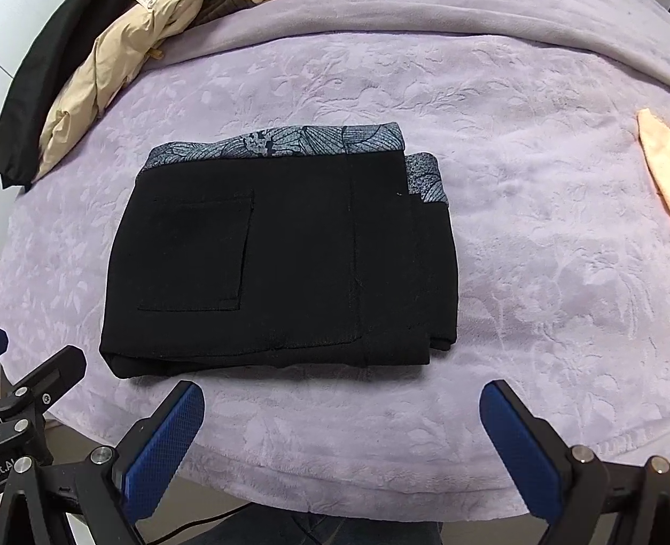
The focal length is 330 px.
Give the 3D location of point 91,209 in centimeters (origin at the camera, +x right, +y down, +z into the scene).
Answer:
(-33.9, -9.2, 36.1)

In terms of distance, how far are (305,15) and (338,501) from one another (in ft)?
1.892

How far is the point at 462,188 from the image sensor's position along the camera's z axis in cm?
28.5

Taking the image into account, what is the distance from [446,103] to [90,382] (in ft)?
1.645

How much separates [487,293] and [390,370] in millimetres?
100

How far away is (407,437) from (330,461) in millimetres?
60

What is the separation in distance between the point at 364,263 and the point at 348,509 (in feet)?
0.630

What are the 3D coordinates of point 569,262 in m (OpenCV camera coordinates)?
(0.208, -0.011, 0.239)

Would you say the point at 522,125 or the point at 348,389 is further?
the point at 522,125

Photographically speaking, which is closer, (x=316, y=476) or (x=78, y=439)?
(x=316, y=476)

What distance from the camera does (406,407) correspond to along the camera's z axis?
226 mm

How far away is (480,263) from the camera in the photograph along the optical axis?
0.255 m

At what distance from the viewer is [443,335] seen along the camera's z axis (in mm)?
220

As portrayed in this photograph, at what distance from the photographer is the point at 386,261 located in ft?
0.734

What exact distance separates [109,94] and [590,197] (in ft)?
2.300

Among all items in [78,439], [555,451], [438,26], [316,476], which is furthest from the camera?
[78,439]

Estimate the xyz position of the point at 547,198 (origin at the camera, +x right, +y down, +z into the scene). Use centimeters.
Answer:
(20.6, -7.5, 26.6)

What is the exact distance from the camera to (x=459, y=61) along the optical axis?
32.7cm

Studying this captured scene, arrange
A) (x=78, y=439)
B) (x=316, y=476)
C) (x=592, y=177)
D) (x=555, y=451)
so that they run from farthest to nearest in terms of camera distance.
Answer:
(x=78, y=439) → (x=592, y=177) → (x=316, y=476) → (x=555, y=451)

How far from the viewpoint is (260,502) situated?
217 mm

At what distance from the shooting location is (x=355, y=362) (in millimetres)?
206

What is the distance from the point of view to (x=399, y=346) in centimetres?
20.0

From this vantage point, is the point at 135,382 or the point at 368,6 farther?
the point at 368,6
